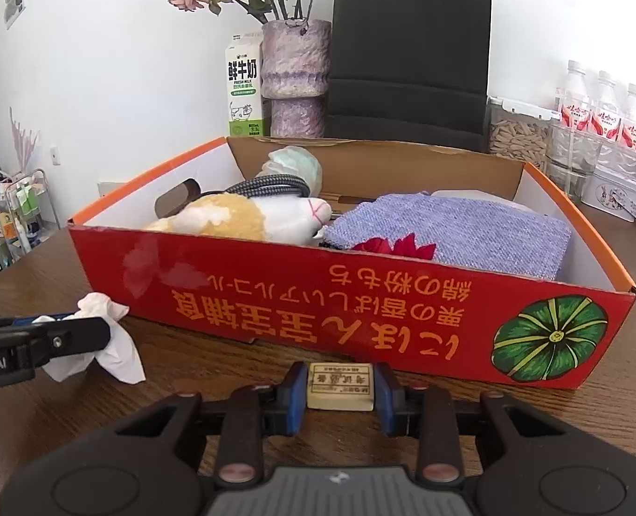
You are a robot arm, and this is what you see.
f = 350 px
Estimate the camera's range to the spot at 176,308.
19.1 cm

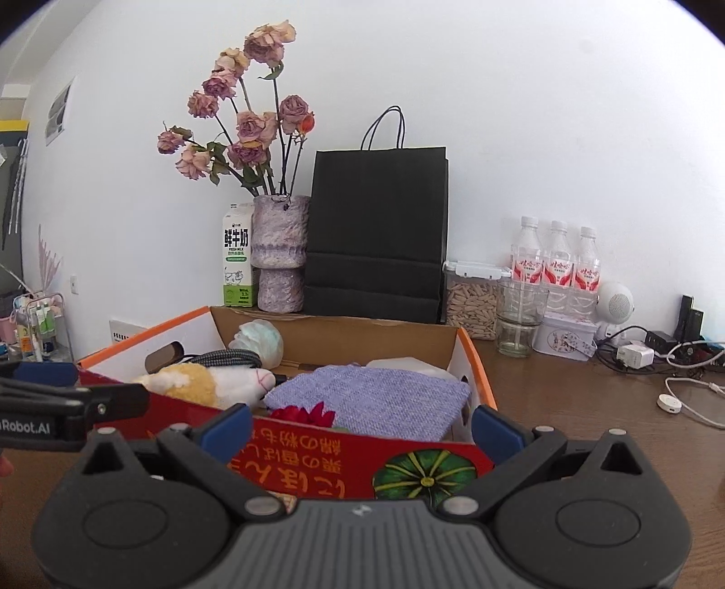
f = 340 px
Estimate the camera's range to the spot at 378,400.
26.1 cm

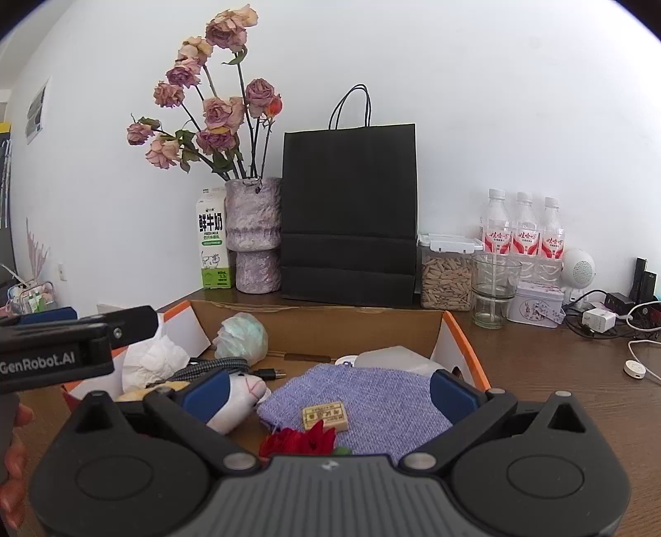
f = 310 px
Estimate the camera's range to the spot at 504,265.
45.2 cm

